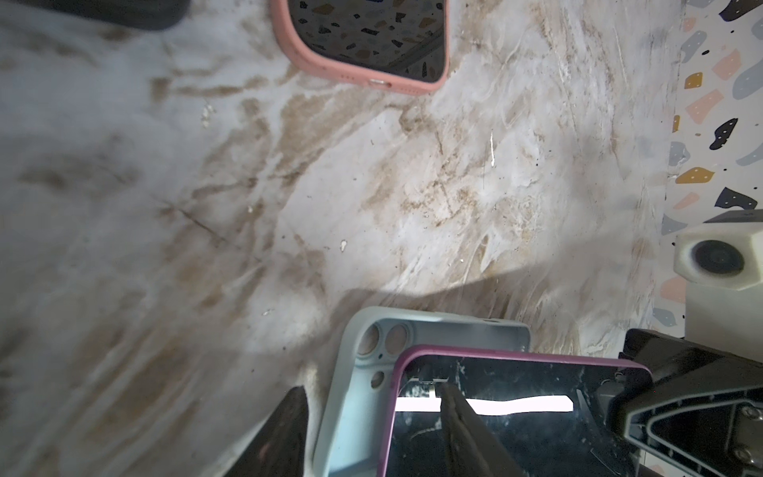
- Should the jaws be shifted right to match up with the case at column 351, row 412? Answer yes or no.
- no
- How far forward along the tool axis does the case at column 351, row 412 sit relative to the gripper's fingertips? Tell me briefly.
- 1.5 cm or so.
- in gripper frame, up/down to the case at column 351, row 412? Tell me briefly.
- The case at column 351, row 412 is 2.5 cm down.
